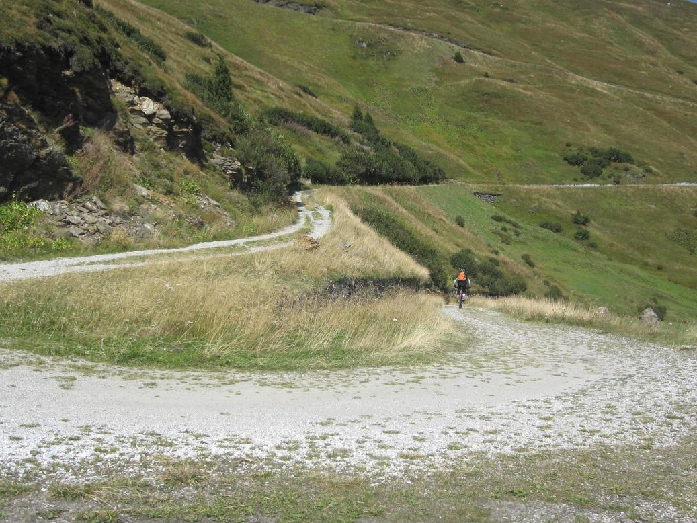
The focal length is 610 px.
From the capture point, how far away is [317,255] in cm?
1879

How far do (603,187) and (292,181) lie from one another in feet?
144

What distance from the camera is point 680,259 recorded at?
56.7 m

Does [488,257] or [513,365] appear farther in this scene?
[488,257]

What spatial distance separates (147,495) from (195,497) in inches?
15.9

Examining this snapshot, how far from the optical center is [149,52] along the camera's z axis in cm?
3247

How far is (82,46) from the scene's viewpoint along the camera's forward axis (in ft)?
69.4

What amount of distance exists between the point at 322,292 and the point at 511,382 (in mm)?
6149

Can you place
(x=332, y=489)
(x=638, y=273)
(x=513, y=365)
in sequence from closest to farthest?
(x=332, y=489) < (x=513, y=365) < (x=638, y=273)

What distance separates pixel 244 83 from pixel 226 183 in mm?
29226

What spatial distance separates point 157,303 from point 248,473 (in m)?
6.28

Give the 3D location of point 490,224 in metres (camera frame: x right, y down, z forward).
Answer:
(11.80, -3.11, 50.73)

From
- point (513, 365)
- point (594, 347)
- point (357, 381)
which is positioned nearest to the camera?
point (357, 381)

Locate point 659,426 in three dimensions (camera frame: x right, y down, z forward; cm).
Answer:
(456, 242, 894)

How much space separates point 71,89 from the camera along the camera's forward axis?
67.5ft

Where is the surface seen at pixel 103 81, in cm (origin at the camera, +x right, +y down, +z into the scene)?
(-872, -642, 2209)

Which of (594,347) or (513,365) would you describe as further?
(594,347)

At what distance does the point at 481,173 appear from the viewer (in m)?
70.7

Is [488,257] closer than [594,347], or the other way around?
[594,347]

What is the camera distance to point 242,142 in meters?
29.7

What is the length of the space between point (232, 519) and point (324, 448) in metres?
1.90

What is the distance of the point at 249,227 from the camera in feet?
78.2

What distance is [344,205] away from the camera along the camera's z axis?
34779 mm
